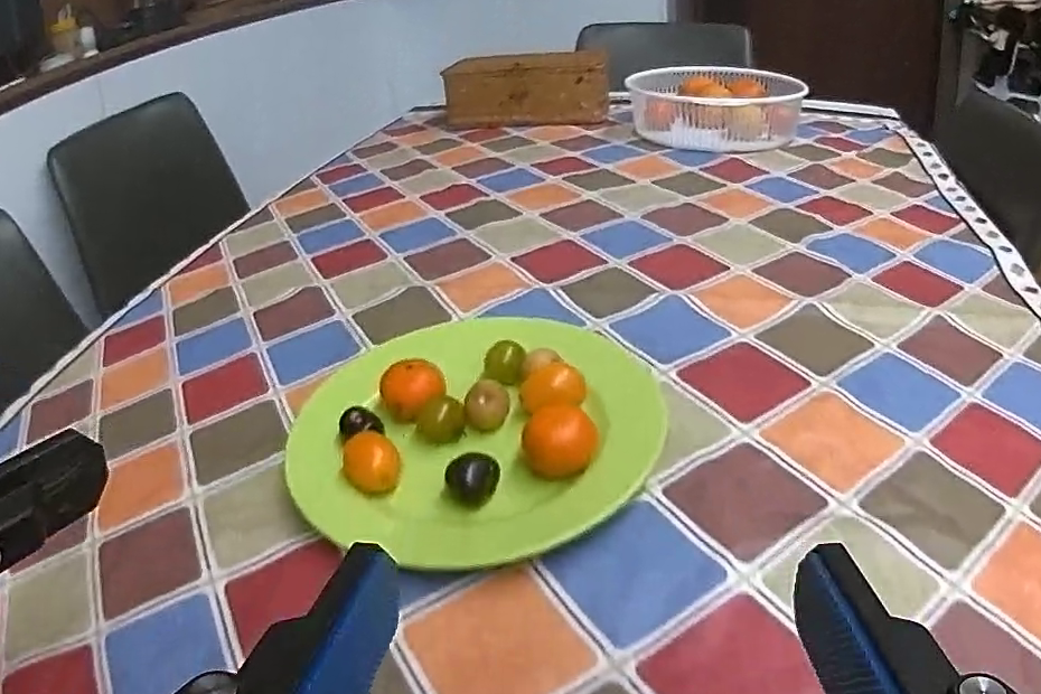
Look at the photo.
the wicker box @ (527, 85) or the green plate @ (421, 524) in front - the green plate
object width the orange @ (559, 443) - 3.9 cm
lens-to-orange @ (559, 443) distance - 35.0 cm
